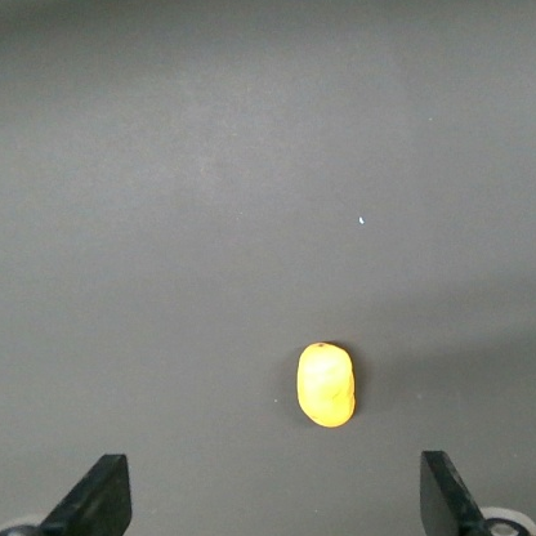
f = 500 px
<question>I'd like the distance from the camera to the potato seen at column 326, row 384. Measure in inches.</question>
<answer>20.1 in</answer>
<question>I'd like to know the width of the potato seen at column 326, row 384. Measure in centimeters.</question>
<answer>6.0 cm</answer>
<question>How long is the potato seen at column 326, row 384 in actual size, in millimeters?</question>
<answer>92 mm</answer>
